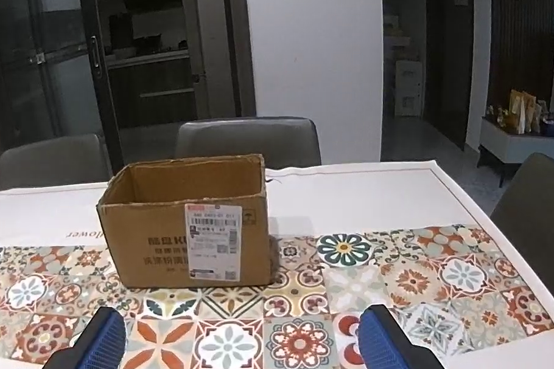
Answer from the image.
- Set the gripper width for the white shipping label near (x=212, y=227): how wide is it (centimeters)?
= 7.3
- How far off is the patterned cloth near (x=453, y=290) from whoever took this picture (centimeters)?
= 47.8
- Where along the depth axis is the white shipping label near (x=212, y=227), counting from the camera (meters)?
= 0.490
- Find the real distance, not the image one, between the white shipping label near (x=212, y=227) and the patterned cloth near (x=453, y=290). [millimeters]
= 361
